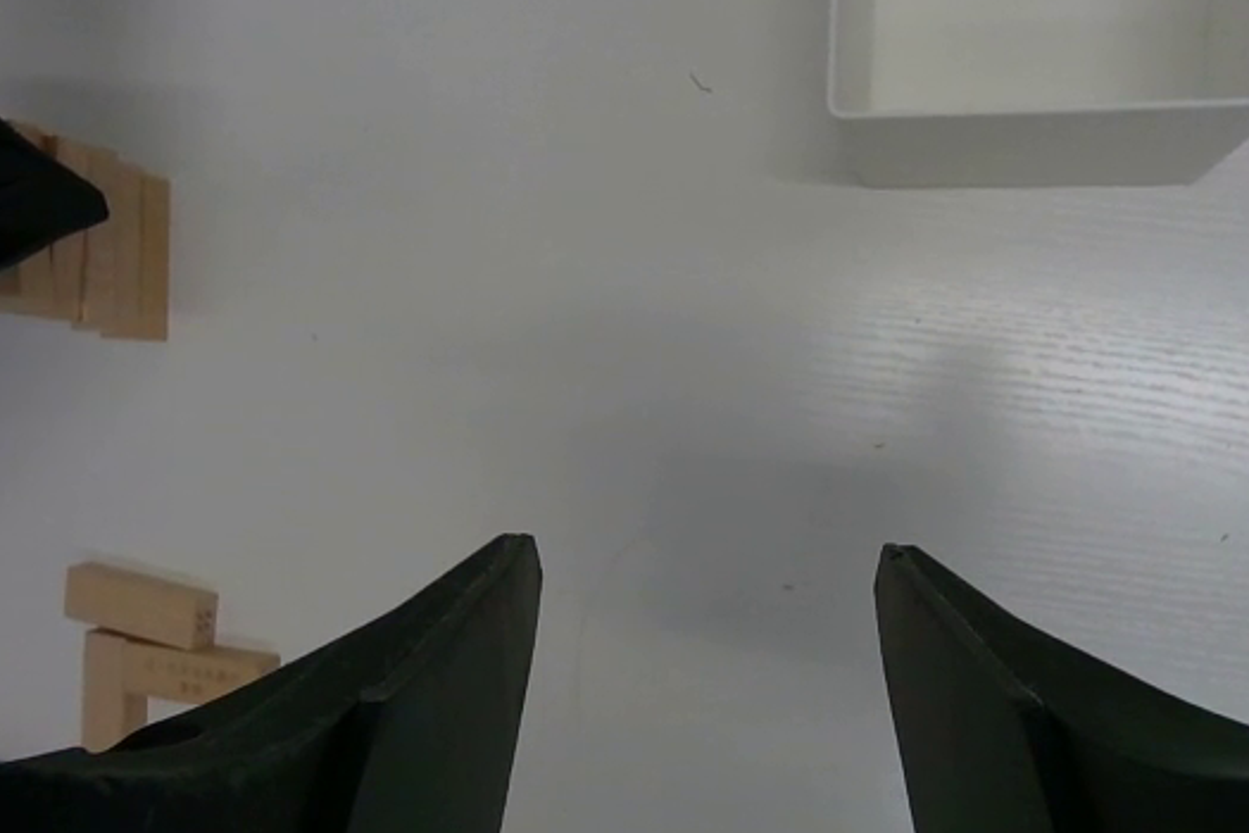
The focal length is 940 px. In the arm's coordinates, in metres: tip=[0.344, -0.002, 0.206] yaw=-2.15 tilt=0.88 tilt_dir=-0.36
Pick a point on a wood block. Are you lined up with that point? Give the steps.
Wood block: pixel (115, 598)
Going straight down, the gripper lands at: (851, 480)
Gap right in the picture ≈ -0.344 m
Gap up in the picture ≈ -0.057 m
Picture right, in the arm's axes = (cos(yaw), sin(yaw)) = (cos(-2.15), sin(-2.15)) = (-0.547, -0.837)
Picture up, in the arm's axes = (-sin(yaw), cos(yaw)) = (0.837, -0.547)
Move = gap right × picture right + gap up × picture up = -0.344 × (-0.547, -0.837) + (-0.057) × (0.837, -0.547) = (0.140, 0.319) m
New position = tip + move = (0.344, -0.002) + (0.140, 0.319) = (0.484, 0.317) m
Length of the move = √(0.140² + 0.319²) = 0.348 m
Lined up (within 0.02 m)? 0.348 ≥ 0.02, so no
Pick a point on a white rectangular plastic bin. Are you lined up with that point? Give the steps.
White rectangular plastic bin: pixel (1062, 15)
Going straight down, the gripper lands at: (851, 480)
Gap right in the picture ≈ 0.077 m
Gap up in the picture ≈ 0.169 m
Picture right, in the arm's axes = (cos(yaw), sin(yaw)) = (cos(-2.15), sin(-2.15)) = (-0.547, -0.837)
Picture up, in the arm's axes = (-sin(yaw), cos(yaw)) = (0.837, -0.547)
Move = gap right × picture right + gap up × picture up = 0.077 × (-0.547, -0.837) + 0.169 × (0.837, -0.547) = (0.099, -0.157) m
New position = tip + move = (0.344, -0.002) + (0.099, -0.157) = (0.443, -0.159) m
Length of the move = √(0.099² + (-0.157)²) = 0.186 m
Lined up (within 0.02 m)? 0.186 ≥ 0.02, so no
